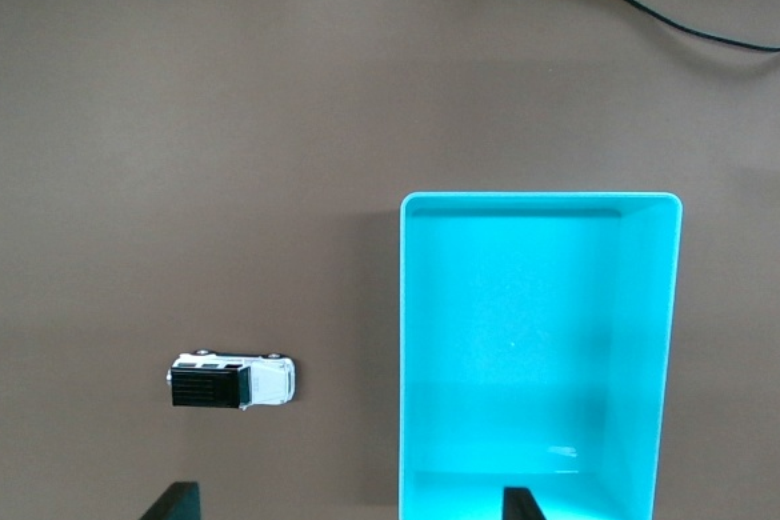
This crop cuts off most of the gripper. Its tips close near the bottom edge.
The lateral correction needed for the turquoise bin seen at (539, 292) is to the right.
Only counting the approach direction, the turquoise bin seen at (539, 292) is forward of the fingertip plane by 16 in.
